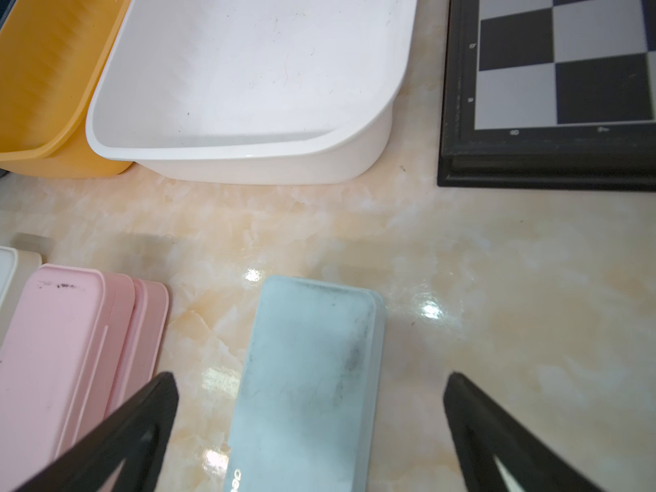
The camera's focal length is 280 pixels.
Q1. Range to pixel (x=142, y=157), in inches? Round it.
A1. Around 7 in

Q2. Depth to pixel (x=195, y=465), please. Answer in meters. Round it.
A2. Around 0.19 m

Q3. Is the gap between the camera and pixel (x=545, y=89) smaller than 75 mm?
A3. Nope

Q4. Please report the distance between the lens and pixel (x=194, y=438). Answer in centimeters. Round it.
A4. Around 19 cm

